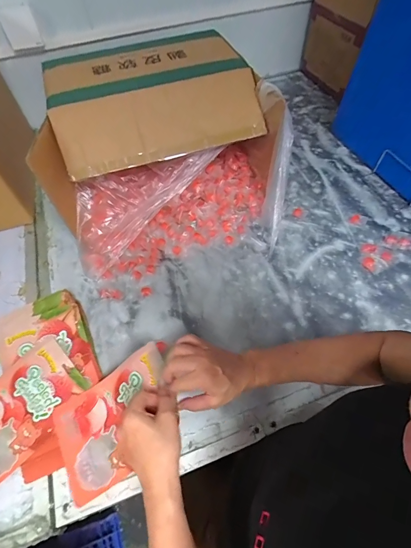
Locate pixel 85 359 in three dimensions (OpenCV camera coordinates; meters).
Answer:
(-0.230, 0.164, 0.583)

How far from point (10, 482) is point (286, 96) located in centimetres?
142.1

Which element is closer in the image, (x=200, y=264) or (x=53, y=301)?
(x=53, y=301)

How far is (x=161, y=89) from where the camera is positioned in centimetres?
62.7

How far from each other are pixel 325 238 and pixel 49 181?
636mm

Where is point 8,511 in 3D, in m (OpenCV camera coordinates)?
(-0.316, 0.381, 0.487)

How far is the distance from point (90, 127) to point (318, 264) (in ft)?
1.89

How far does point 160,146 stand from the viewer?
2.187 feet

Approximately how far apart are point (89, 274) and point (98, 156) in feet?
0.87

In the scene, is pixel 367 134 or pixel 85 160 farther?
pixel 367 134

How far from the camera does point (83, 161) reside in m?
0.62

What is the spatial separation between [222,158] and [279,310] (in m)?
0.47

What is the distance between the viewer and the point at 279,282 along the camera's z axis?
68.9cm

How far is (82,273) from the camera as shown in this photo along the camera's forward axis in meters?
0.74

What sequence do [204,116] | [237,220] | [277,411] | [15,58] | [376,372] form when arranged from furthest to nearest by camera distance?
[15,58] > [237,220] > [204,116] > [277,411] > [376,372]

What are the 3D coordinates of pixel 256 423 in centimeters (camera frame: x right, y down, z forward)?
(9.0, 26.6, 54.0)

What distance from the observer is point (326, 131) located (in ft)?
3.33

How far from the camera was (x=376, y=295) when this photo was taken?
2.168 ft

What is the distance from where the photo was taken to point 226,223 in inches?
30.29

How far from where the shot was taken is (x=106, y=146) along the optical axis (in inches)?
24.63

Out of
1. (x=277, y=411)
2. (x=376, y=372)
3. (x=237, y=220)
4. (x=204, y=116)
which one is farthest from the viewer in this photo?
(x=237, y=220)

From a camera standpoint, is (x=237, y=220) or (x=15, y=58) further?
(x=15, y=58)

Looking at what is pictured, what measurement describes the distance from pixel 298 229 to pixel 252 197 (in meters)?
0.14
